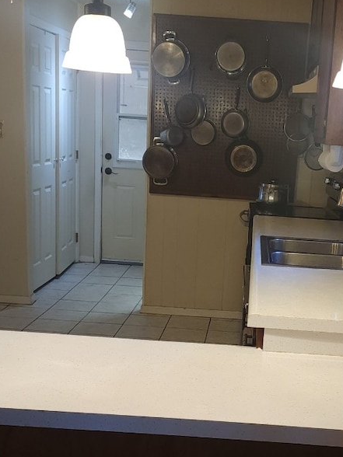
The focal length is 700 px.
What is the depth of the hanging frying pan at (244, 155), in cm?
494.5
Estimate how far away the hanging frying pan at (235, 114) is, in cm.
491.4
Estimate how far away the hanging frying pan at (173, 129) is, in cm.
493.4
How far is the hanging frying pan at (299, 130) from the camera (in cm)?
488.7
